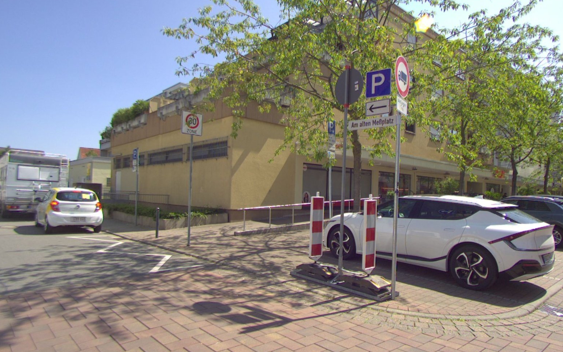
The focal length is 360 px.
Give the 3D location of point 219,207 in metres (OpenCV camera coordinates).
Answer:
(-2.63, 1.29, 15.47)

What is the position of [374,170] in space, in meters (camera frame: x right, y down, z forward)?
(5.55, -0.33, 21.21)

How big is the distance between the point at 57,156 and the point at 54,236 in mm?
6321

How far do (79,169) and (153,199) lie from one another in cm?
3284

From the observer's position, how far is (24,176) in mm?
15608

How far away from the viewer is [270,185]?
16125mm

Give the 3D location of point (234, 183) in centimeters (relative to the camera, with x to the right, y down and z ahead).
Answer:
(-193, 30, 1491)

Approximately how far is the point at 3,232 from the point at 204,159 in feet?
24.9

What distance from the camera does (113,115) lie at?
25334mm

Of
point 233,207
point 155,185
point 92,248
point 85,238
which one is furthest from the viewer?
point 155,185

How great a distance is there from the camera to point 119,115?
2485cm

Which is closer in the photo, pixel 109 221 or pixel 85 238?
pixel 85 238

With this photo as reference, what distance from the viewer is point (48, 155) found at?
16.2 metres

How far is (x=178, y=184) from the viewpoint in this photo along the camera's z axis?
18.6 m

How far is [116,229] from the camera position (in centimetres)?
1366

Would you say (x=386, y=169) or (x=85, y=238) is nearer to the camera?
(x=85, y=238)

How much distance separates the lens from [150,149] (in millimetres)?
21768

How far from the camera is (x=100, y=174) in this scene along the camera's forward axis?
143ft

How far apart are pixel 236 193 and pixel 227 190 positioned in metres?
0.40

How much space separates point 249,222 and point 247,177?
187 centimetres

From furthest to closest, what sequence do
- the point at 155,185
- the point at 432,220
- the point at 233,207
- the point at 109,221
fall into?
the point at 155,185
the point at 109,221
the point at 233,207
the point at 432,220

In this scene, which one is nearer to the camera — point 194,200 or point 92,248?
point 92,248

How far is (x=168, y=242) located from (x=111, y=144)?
2037cm
